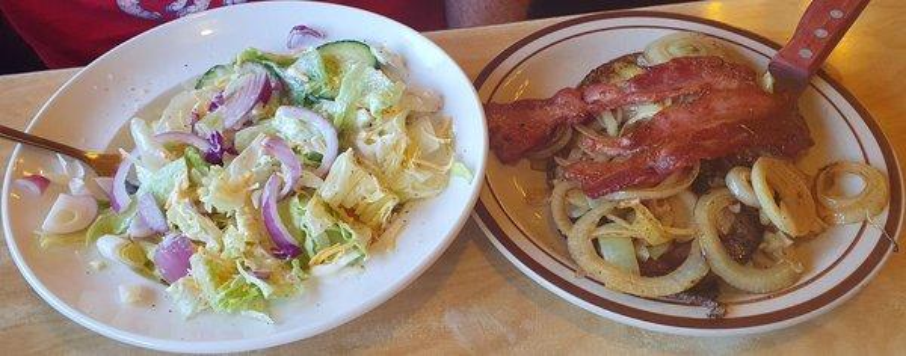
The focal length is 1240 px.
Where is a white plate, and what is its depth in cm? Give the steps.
Location: (548, 248)
Opposite edges: (482, 100), (890, 248)
Apparent size = sqrt((890 - 482)^2 + (248 - 100)^2) = 434 px
Real size ≈ 25.6 cm
Depth = focal length * real size / apparent size = 1240 * 25.6 / 434 = 73.1 cm
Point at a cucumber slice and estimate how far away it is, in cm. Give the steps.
Location: (343, 62)
Opposite edges: (317, 95), (363, 42)
Apparent size = sqrt((363 - 317)^2 + (95 - 42)^2) = 70 px
Real size ≈ 4.2 cm
Depth = focal length * real size / apparent size = 1240 * 4.2 / 70 = 74.4 cm
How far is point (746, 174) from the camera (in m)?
0.71
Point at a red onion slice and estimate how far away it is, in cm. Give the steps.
Location: (277, 224)
Opposite edges: (268, 180), (287, 258)
Apparent size = sqrt((287 - 268)^2 + (258 - 180)^2) = 80 px
Real size ≈ 4.4 cm
Depth = focal length * real size / apparent size = 1240 * 4.4 / 80 = 68.2 cm
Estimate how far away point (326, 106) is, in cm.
73.0
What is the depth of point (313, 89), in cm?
73.6
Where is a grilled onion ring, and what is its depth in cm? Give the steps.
Location: (625, 278)
Opposite edges: (568, 240), (692, 285)
Apparent size = sqrt((692 - 568)^2 + (285 - 240)^2) = 132 px
Real size ≈ 7.2 cm
Depth = focal length * real size / apparent size = 1240 * 7.2 / 132 = 67.6 cm
